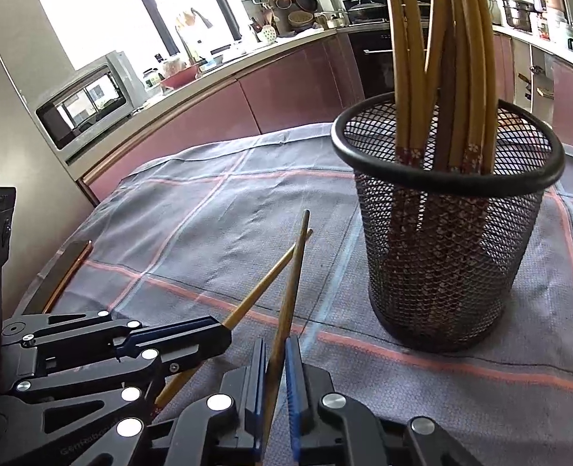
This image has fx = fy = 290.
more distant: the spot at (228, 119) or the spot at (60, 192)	the spot at (228, 119)
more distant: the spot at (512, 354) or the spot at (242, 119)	the spot at (242, 119)
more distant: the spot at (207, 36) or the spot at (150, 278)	the spot at (207, 36)
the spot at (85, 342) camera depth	117 mm
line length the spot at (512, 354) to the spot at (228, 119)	1085 mm
